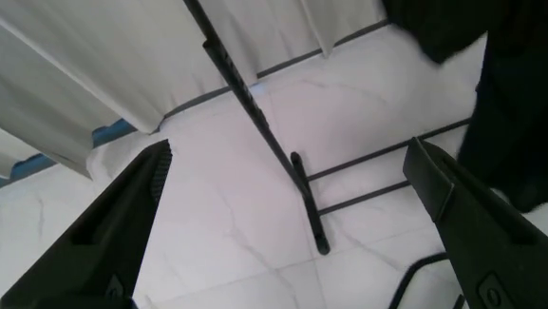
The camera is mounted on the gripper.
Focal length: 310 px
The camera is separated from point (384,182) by 43.9 inches.
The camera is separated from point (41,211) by 63.5 inches.
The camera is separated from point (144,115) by 60.4 inches.
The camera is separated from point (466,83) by 47.1 inches.
